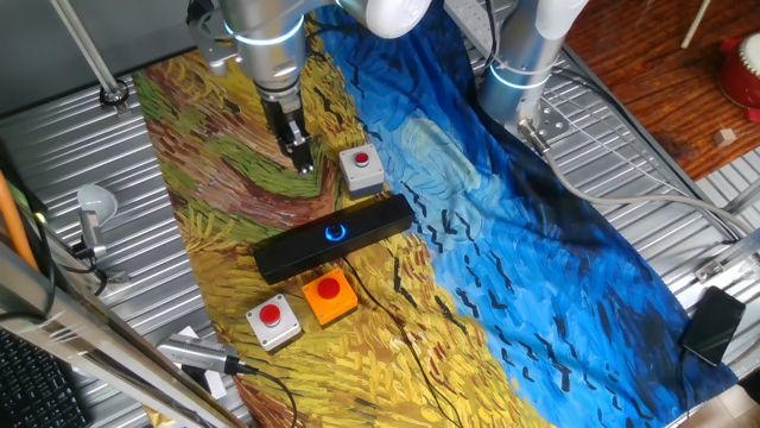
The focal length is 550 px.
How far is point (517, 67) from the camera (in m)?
1.04
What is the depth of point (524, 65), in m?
1.03
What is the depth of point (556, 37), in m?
0.97
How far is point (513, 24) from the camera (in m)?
0.98
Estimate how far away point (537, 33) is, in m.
0.96
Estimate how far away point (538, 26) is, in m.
0.94
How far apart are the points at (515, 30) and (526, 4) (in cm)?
6.3
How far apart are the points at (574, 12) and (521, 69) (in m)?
0.14
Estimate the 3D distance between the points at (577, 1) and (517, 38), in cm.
12.0
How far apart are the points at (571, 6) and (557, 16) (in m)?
0.03
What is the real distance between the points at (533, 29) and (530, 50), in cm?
4.9
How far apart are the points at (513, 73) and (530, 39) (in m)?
0.09
